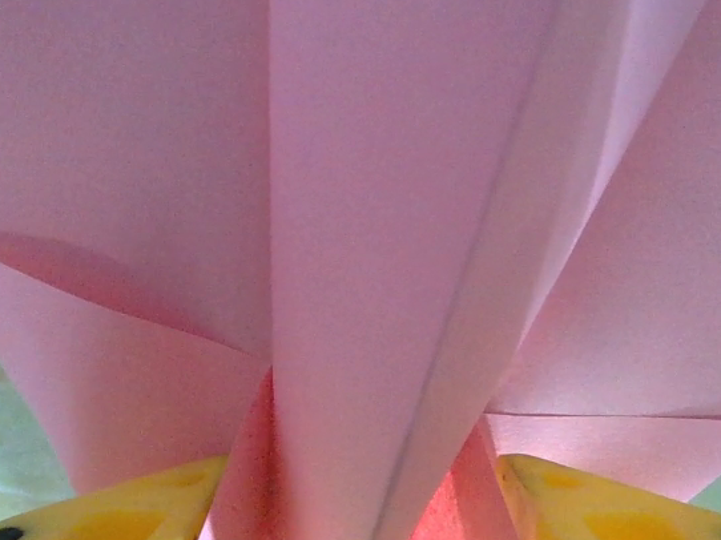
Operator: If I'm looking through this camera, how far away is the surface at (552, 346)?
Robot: 9 cm.
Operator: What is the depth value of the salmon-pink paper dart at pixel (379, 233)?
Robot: 8 cm.
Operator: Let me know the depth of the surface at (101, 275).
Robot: 9 cm.
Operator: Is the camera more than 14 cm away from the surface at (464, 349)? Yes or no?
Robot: No.
